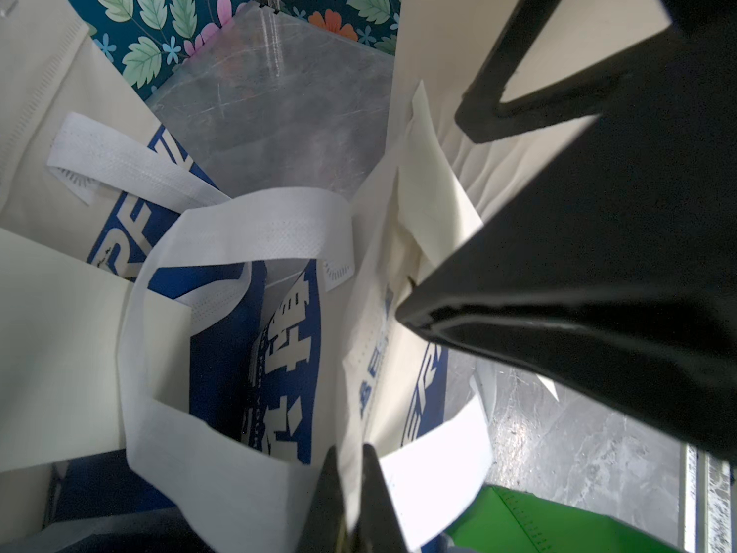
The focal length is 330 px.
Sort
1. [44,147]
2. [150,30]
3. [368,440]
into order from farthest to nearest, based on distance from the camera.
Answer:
[150,30] > [44,147] > [368,440]

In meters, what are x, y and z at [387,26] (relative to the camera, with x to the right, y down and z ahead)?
(0.030, -0.375, 0.530)

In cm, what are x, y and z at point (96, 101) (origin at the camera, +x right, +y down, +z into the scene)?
(-13.4, -8.1, 15.9)

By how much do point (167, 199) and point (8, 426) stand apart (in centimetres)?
12.5

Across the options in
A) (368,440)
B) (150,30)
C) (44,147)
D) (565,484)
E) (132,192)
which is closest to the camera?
(368,440)

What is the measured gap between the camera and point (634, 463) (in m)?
0.325

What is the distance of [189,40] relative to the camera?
501mm

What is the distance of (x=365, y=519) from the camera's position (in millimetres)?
69

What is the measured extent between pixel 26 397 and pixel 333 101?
47.1cm

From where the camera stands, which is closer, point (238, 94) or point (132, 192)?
point (132, 192)

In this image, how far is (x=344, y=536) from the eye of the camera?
6.6 cm

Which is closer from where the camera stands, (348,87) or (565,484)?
(565,484)

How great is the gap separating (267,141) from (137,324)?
13.74 inches

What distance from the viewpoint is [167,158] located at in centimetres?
19.5

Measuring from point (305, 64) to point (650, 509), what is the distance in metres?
0.655

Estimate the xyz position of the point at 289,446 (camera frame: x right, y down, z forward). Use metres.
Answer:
(-0.032, 0.064, 0.133)

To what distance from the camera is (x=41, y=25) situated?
13.3cm

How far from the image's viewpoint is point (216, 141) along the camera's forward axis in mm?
436

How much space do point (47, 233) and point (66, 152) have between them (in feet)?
0.123

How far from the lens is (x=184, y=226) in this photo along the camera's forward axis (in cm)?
16.2

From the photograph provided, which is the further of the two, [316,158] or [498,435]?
[316,158]

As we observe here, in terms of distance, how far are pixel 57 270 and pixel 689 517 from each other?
0.495 metres

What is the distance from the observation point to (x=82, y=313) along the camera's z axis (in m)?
0.139
